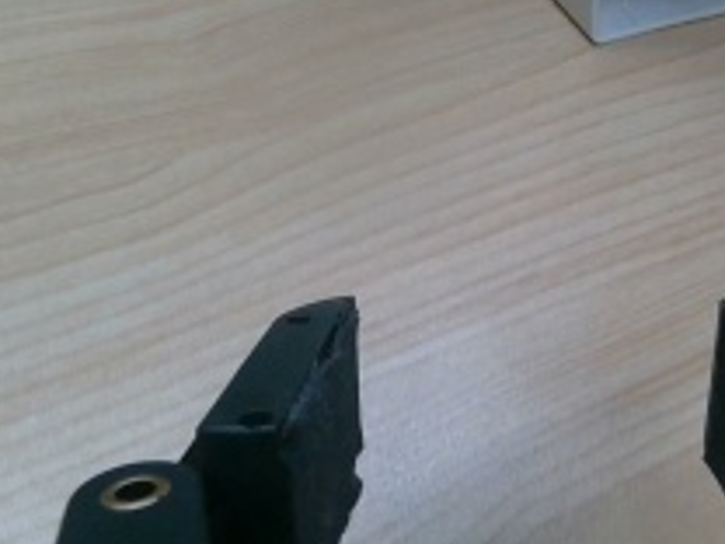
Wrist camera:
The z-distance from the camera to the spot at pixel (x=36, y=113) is 20.8 cm.
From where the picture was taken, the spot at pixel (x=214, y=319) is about 16.3 cm away.
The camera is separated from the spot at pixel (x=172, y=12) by 23.6 cm.
